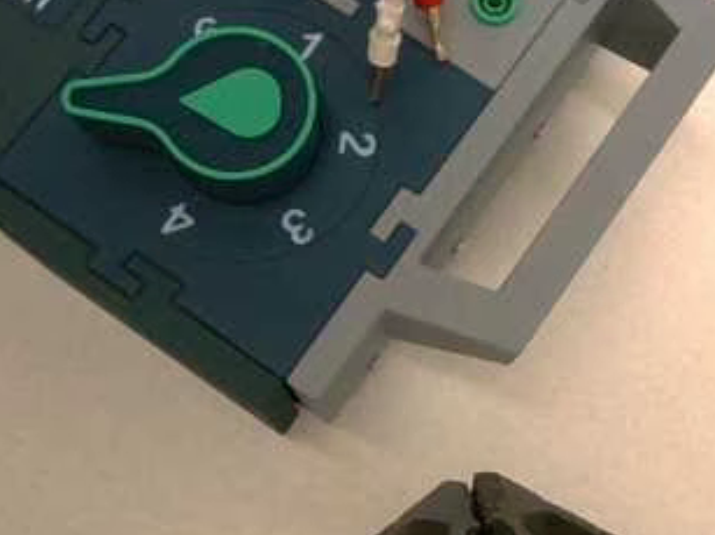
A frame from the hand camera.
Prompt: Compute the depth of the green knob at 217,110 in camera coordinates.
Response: 25.7cm.

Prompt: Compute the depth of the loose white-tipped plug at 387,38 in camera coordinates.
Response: 25.8cm.

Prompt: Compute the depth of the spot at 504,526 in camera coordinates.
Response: 11.4cm.

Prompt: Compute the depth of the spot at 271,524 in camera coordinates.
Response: 33.8cm.

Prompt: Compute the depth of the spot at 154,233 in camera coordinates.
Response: 27.2cm.

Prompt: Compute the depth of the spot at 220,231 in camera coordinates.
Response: 27.1cm.

